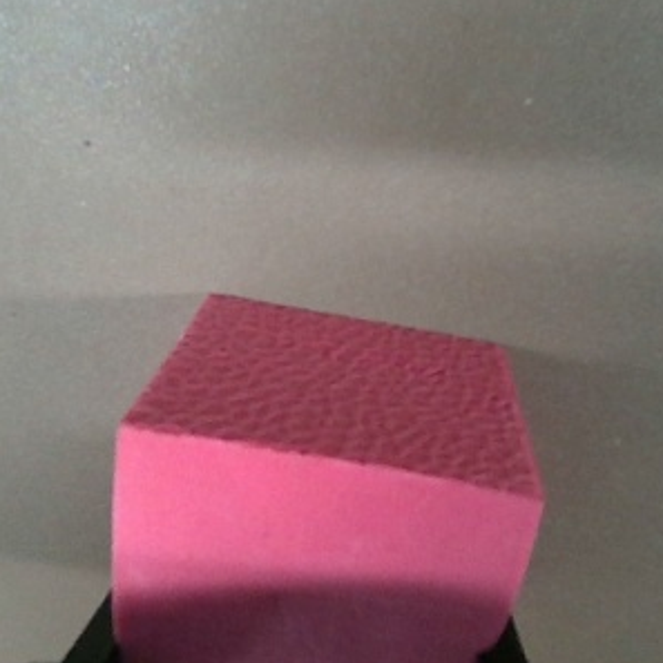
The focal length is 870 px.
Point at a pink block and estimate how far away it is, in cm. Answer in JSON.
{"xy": [327, 512], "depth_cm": 12.4}
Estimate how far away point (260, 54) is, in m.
0.158
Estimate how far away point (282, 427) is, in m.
0.127
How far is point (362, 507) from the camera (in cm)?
12.4
